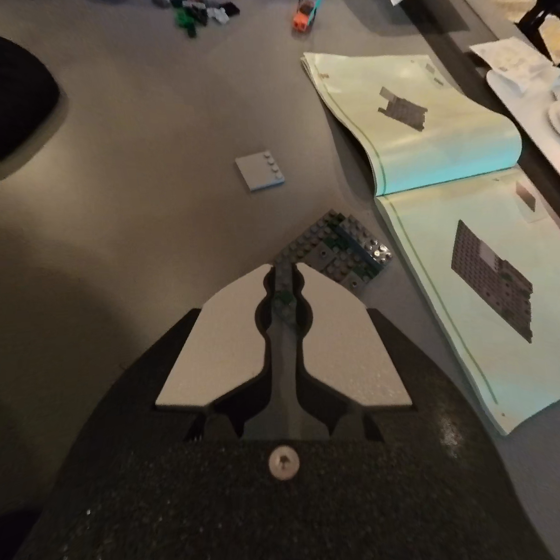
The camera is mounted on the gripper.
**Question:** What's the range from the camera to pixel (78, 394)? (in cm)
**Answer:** approximately 14.5cm

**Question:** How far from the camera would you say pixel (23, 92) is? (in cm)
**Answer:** approximately 19.5cm

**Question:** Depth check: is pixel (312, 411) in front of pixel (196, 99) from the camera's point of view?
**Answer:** yes

